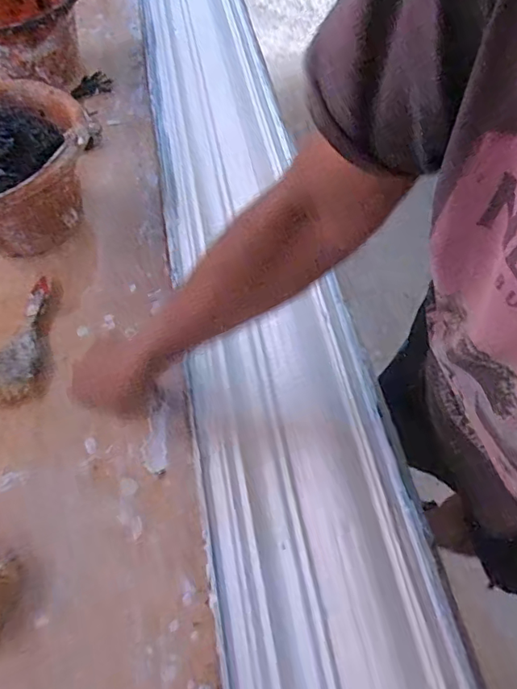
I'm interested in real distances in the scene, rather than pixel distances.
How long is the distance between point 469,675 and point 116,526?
0.36 metres

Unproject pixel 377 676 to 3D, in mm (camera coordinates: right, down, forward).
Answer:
(101, 271, 470)

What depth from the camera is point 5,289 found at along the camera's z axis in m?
0.73

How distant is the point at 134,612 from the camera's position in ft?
1.83

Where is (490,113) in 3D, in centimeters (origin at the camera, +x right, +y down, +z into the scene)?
(10.7, -10.7, 21.6)

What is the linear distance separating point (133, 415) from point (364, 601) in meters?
0.32

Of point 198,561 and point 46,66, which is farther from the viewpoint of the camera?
point 46,66

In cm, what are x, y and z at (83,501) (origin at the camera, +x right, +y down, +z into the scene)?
(-19.3, 16.8, 60.6)

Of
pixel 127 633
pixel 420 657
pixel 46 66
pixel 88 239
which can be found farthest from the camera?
pixel 46 66

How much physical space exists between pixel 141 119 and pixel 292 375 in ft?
1.95

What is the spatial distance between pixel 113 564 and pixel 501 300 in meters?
0.48

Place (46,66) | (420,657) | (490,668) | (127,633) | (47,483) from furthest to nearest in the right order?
(490,668) → (46,66) → (47,483) → (127,633) → (420,657)

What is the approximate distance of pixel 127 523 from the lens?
1.950ft

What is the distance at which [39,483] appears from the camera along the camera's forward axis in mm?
614

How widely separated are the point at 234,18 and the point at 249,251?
75.3 cm

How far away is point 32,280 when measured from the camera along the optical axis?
731mm

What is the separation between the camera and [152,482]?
1.996 feet

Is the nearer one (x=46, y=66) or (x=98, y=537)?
(x=98, y=537)

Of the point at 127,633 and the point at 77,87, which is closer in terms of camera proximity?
the point at 127,633

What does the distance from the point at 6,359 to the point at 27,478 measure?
0.488 ft

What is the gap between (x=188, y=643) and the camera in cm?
54.1

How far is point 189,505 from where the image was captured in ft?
1.94

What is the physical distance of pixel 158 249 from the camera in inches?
29.45
